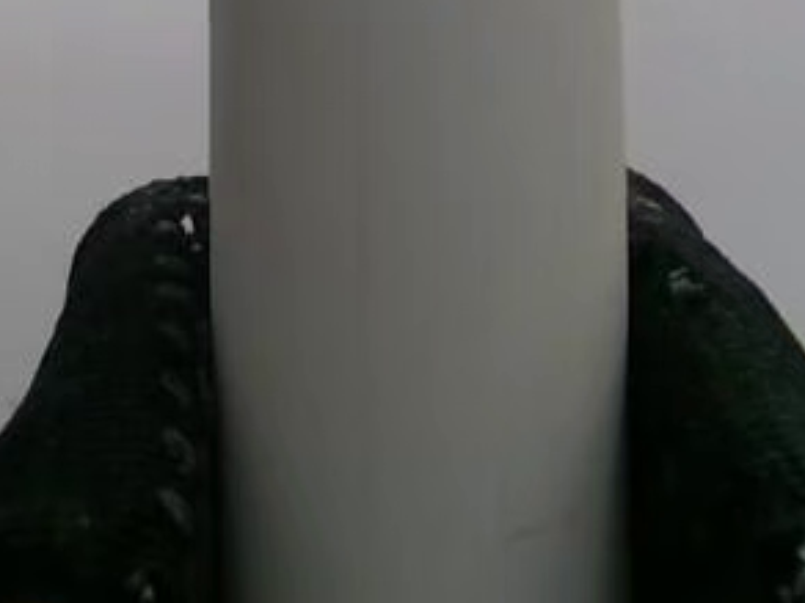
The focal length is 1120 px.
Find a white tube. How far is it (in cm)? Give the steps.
Location: (414, 37)
Opposite edges: (212, 157), (620, 150)
Size in the image = √((620 − 212)² + (157 − 150)²) = 408 px
True size ≈ 2.6 cm
Distance = focal length × true size / size in the image = 1120 × 2.6 / 408 = 7.1 cm
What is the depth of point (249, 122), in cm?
6.9
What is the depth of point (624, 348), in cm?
7.1
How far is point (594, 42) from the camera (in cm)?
6.9
